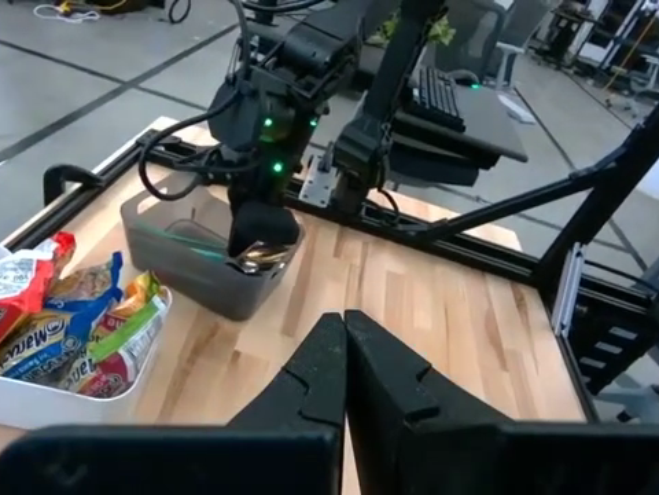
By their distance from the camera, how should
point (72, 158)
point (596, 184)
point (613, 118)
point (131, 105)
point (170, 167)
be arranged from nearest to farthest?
point (596, 184), point (170, 167), point (72, 158), point (131, 105), point (613, 118)

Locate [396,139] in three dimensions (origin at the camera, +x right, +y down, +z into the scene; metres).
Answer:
(0.172, -0.282, 1.183)

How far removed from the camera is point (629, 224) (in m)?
3.443

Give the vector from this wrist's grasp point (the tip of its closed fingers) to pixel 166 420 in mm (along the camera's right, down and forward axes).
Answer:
(-158, 144, 302)

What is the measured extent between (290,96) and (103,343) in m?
0.277

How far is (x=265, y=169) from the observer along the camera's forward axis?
0.488 meters

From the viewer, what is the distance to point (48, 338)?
0.338m

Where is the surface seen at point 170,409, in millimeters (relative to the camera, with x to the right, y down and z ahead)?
(-155, 158, 422)

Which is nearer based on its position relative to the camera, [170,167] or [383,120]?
[383,120]

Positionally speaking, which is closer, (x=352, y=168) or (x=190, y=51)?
(x=352, y=168)

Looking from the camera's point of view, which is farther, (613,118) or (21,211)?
(613,118)

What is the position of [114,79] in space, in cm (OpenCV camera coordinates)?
(-146.2, -114.4, 292.4)

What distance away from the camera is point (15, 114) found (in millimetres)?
2263

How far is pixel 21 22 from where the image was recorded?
3230mm

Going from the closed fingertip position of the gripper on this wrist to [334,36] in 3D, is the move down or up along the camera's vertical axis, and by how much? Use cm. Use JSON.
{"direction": "up", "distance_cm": 23.2}

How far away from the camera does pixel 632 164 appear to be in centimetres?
65.2

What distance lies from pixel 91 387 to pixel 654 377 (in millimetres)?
2123

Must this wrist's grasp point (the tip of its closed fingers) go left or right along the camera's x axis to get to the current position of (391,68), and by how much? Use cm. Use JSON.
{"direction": "right", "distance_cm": 8.5}

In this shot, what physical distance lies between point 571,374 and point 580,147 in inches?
156.00

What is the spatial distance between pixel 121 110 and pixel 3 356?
2.640m

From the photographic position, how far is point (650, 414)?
5.535 feet

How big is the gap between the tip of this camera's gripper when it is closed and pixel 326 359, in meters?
0.032

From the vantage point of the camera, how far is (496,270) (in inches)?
30.99

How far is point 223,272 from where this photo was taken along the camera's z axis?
0.506m

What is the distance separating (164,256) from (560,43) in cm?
589.6

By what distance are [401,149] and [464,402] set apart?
46.40 inches

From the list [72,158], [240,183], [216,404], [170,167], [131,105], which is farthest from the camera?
[131,105]
